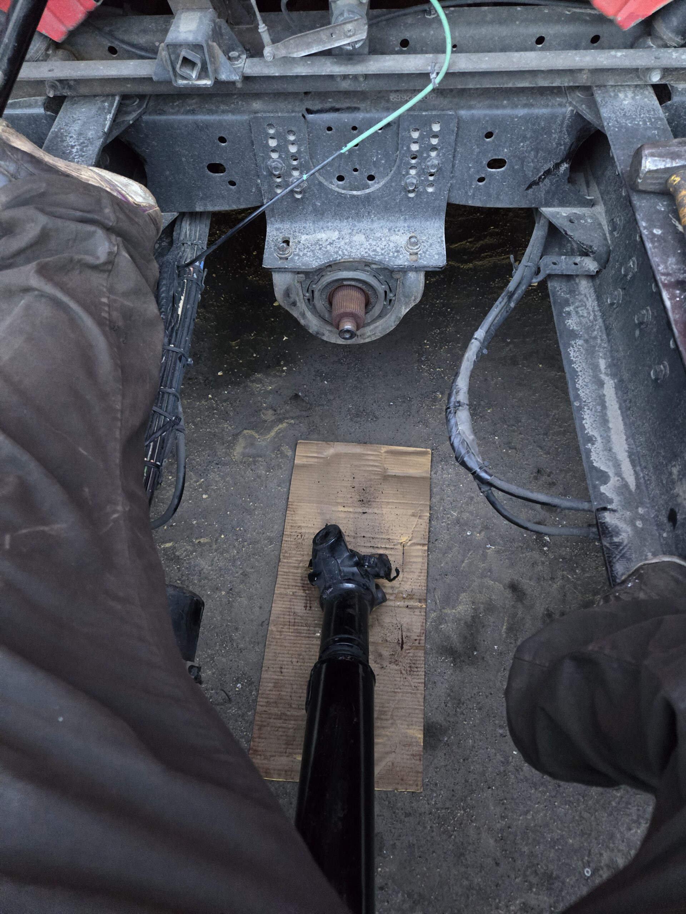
Q1. Let me know whether the square tube bracket near (199,51) exceeds 0.3 m in width. True or false?
A1. False.

Q2. The brown cardboard — how wide is it in reality? Use metres.
A2. About 0.35 m.

Q3. Camera distance of the metal bracket with holes near (565,266)? Use metres.
A3. About 1.26 m.

Q4. If I'm looking through this camera, how far away is the brown cardboard? Use metres.
A4. About 1.57 m.

Q5. Guess how far the wire harness near (465,417) is from the lens. Use metres.
A5. About 1.16 m.

Q6. Measure the brown cardboard for me, longest side. Use metres.
A6. About 0.80 m.

